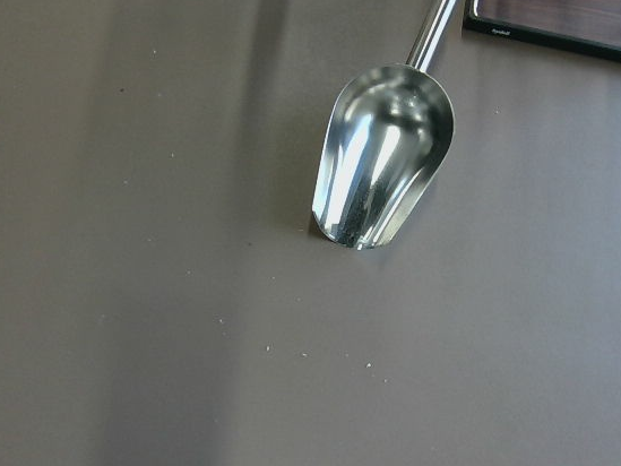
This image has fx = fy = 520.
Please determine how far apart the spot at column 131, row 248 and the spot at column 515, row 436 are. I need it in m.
0.337
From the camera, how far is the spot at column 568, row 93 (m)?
0.459
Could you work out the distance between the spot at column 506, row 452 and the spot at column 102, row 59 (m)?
0.458
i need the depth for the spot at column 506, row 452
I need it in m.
0.404
